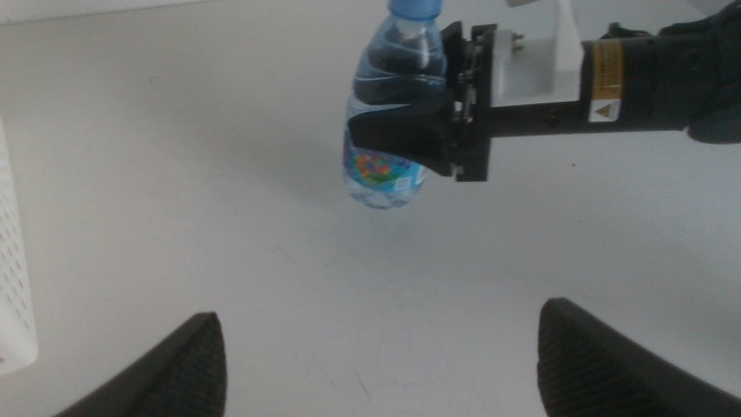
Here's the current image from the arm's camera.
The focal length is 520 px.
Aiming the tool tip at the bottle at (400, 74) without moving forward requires 0.5 in to the right and 1.5 in up.
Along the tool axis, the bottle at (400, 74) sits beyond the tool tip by 7.7 in.
